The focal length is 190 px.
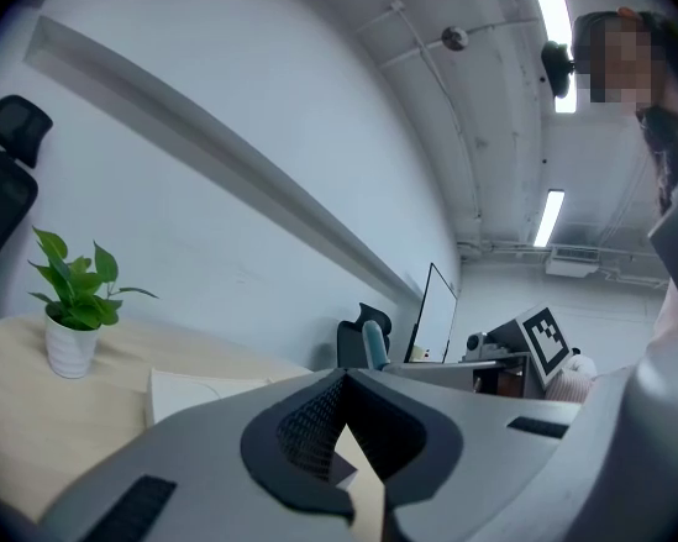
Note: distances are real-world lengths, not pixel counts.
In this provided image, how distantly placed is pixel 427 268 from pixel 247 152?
80.37 inches

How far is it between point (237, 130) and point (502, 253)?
14.971ft

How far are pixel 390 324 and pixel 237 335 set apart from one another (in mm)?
952

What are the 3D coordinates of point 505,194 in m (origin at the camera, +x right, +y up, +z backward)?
(2.527, 1.185, -2.143)

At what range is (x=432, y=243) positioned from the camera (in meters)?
2.171

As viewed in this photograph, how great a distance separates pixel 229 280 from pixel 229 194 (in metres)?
0.375

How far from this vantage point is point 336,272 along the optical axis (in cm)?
122.5

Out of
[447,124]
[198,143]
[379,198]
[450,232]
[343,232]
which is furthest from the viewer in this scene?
[450,232]

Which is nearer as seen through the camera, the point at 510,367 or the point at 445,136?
the point at 510,367

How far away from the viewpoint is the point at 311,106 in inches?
30.96

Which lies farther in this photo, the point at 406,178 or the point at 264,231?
the point at 406,178

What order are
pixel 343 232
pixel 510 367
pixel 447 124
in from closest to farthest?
1. pixel 510 367
2. pixel 343 232
3. pixel 447 124

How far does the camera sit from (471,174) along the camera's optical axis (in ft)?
6.124

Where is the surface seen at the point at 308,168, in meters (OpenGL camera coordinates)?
(-0.148, 0.486, -0.818)

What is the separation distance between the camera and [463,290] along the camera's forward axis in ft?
11.738

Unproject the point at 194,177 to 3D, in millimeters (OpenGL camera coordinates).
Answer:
(-581, 377, -601)

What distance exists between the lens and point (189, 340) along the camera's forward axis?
1.775 feet

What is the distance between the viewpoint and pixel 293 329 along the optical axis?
100.4cm

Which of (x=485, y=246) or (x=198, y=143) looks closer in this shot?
(x=198, y=143)

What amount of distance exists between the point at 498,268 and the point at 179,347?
16.023 ft

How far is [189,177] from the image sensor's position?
58.7 centimetres

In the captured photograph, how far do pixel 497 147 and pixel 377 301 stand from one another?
8.070 feet

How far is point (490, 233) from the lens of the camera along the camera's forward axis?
9.762 ft
